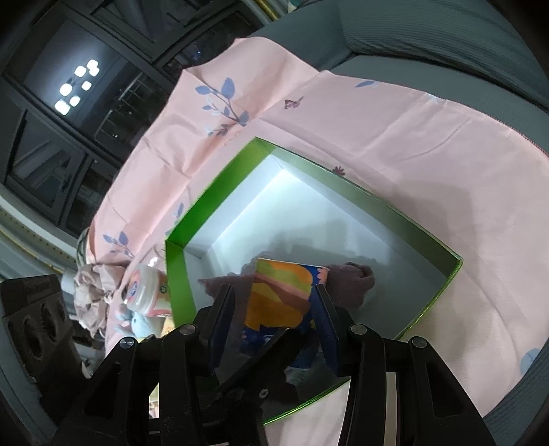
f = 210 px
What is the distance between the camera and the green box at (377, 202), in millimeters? 124 mm
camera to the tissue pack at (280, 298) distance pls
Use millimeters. 139 mm
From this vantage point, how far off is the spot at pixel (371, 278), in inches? 5.7 in
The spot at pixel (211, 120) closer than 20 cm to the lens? No
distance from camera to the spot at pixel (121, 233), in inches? 23.7 in
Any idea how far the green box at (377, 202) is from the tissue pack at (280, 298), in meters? 0.091 m
